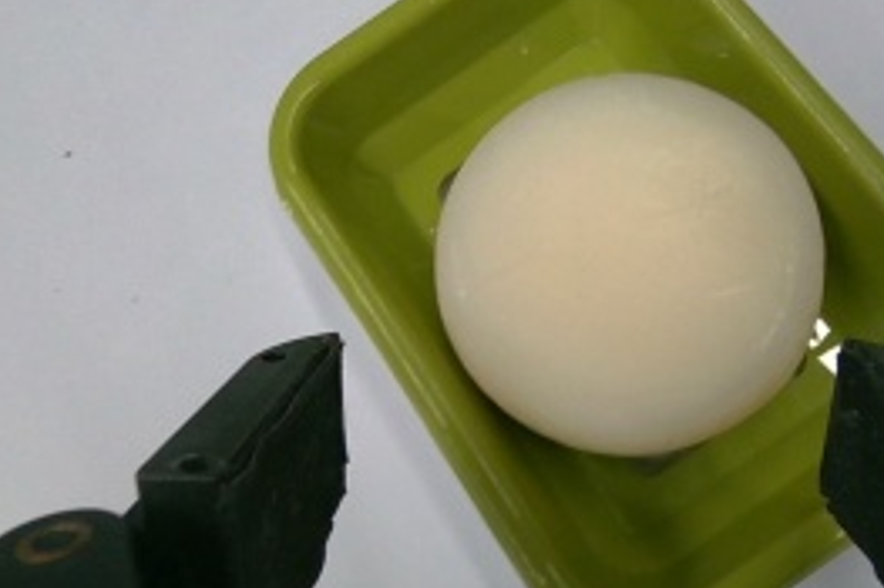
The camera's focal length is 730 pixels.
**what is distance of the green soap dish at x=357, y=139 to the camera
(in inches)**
About 6.2 inches from the camera.

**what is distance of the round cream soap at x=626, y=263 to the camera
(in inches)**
About 4.6 inches from the camera.

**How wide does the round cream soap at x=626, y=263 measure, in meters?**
Best guess: 0.064 meters.

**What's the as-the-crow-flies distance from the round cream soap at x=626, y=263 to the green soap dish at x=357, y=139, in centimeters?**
Close to 7.3 centimeters.

